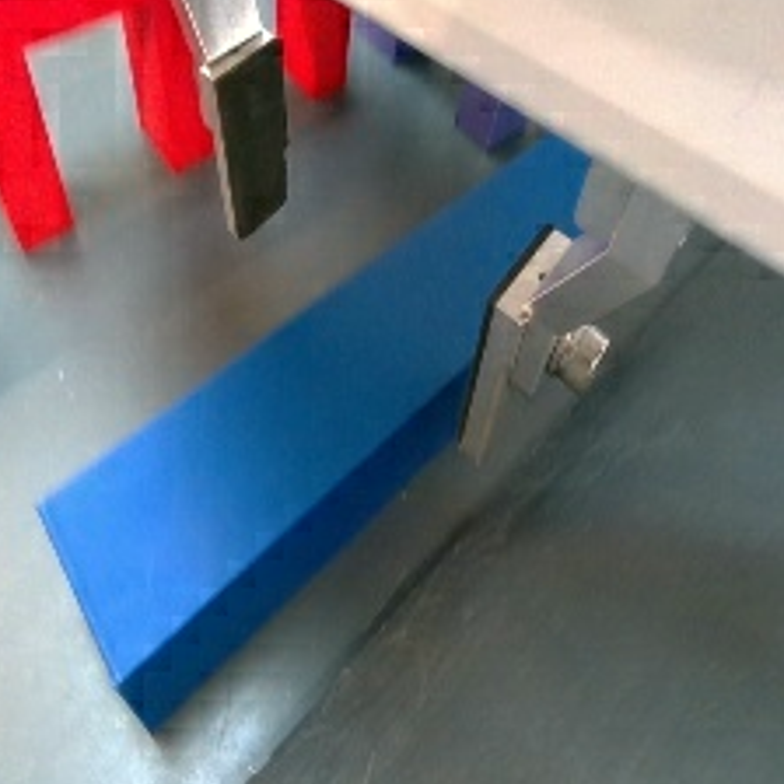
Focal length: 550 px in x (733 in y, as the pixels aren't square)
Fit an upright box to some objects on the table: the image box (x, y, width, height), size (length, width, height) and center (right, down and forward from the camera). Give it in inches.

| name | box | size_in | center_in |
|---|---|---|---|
| blue rectangular block | [38, 140, 550, 588] | [7.2, 1.5, 1.5] | [-0.1, 0.0, 6.5] |

